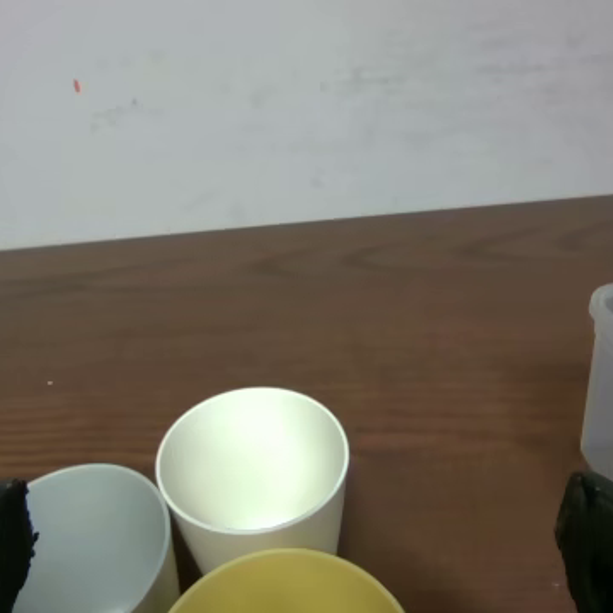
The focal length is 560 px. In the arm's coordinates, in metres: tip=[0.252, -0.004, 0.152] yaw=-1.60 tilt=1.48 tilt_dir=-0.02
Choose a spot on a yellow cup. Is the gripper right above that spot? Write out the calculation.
Yellow cup: at (288, 584)
Spot straight below the gripper: below the picture
Gap right in the picture ≈ -0.004 m
Gap up in the picture ≈ 0.045 m
Picture right, in the arm's axes = (cos(yaw), sin(yaw)) = (cos(-1.60), sin(-1.60)) = (-0.029, -1.000)
Picture up, in the arm's axes = (-sin(yaw), cos(yaw)) = (1.000, -0.029)
Move = gap right × picture right + gap up × picture up = -0.004 × (-0.029, -1.000) + 0.045 × (1.000, -0.029) = (0.045, 0.003) m
Target = tip + move = (0.252, -0.004) + (0.045, 0.003) = (0.297, -0.001) m
Length of the move = √(0.045² + 0.003²) = 0.045 m
Lined up (within 0.02 m)? 0.045 ≥ 0.02, so no
